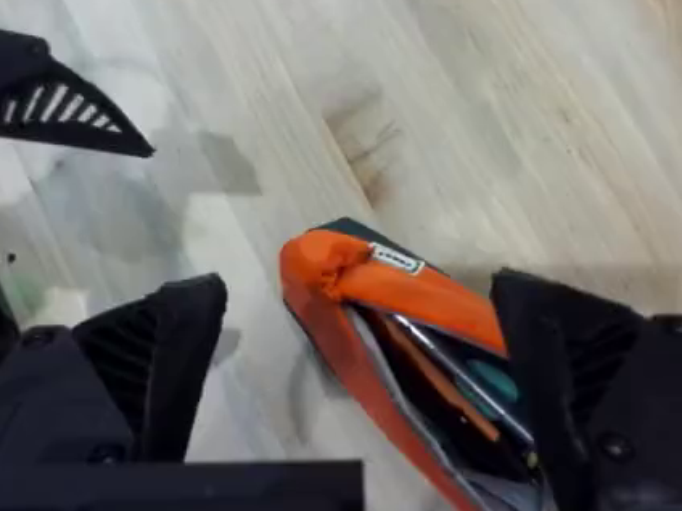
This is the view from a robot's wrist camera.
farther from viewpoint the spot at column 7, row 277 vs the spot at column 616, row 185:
The spot at column 7, row 277
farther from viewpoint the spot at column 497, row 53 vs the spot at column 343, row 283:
The spot at column 497, row 53
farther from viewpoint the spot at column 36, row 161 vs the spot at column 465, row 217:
The spot at column 36, row 161
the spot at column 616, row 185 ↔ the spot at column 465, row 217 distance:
4.0 in
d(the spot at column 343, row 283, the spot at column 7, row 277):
11.8 in
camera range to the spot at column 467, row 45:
16.0 in
